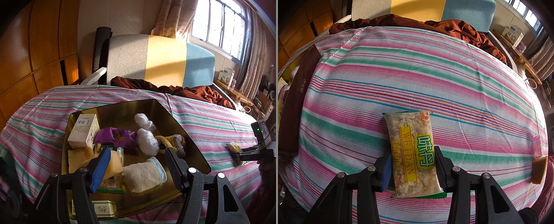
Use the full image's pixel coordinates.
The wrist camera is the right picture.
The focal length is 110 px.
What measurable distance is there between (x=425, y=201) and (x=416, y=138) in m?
0.100

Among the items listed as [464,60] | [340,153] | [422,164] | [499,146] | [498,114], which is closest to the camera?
[422,164]

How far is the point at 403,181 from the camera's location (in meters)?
0.095

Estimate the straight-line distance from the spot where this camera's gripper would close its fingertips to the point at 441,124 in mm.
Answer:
60

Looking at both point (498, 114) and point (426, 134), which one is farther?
point (498, 114)

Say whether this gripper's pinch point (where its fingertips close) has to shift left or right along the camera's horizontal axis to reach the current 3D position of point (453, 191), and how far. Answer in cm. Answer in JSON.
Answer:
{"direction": "right", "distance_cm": 2.9}

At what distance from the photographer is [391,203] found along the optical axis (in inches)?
4.48

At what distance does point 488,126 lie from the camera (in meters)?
0.170

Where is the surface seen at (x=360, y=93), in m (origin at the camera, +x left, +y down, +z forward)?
(0.092, -0.046, 0.163)

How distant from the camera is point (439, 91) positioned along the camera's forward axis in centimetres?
18.3

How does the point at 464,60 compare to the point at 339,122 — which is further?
the point at 464,60

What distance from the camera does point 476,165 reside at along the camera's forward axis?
14.2cm

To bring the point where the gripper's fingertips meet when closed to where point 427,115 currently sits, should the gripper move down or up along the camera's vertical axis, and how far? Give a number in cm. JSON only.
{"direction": "up", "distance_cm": 4.2}

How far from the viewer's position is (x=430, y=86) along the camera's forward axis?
184 millimetres

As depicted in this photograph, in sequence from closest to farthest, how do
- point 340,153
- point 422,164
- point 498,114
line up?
point 422,164, point 340,153, point 498,114

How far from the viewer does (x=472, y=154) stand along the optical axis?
0.486 ft

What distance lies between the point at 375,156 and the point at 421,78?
0.153 metres

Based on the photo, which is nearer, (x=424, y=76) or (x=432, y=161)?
(x=432, y=161)

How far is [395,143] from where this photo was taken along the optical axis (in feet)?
0.346

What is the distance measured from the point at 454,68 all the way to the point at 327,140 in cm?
29.4

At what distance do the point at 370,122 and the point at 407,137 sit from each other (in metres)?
0.073

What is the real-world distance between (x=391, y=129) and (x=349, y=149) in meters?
0.081

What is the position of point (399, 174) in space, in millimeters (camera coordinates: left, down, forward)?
(14, 55, 97)

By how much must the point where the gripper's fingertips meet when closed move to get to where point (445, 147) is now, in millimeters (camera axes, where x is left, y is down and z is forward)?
(-46, 5, 20)

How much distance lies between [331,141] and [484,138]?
26.3 cm

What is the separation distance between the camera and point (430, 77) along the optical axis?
19.1 cm

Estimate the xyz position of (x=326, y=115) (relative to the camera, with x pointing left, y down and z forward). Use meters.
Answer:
(0.156, -0.009, 0.144)
